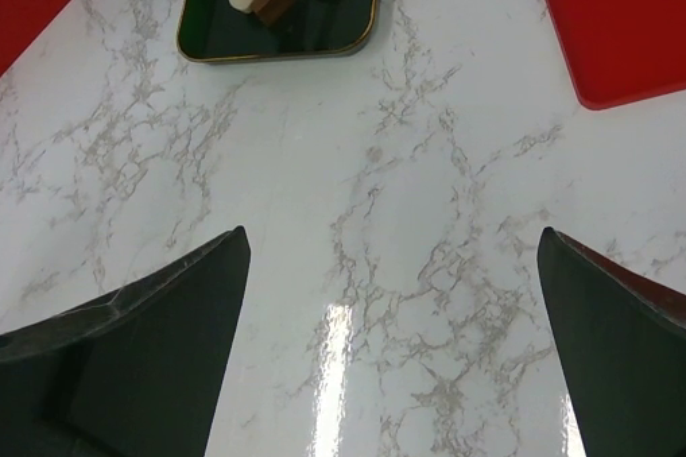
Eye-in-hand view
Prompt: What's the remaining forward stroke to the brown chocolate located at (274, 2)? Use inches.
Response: Approx. 12.8 inches.

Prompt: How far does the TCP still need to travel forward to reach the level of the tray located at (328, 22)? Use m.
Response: The tray located at (328, 22): 0.312 metres.

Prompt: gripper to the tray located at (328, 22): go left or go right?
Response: That's left.

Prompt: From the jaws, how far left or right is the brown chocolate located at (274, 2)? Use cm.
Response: 10.1 centimetres left or so.

